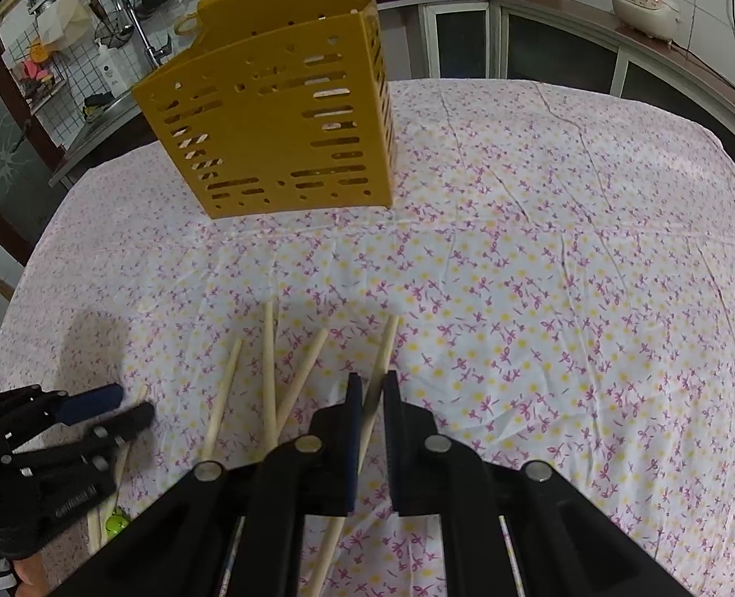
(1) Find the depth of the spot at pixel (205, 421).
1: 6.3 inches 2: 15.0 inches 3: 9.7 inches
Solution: 1
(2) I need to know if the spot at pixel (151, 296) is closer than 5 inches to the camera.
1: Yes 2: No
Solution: 2
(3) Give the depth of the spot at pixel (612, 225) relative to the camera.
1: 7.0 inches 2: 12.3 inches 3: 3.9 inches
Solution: 1
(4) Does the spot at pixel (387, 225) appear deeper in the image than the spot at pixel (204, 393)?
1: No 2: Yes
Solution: 2
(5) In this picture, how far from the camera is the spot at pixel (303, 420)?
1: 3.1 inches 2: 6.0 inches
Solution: 2
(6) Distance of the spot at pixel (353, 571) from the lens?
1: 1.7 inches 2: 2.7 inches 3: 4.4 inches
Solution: 3
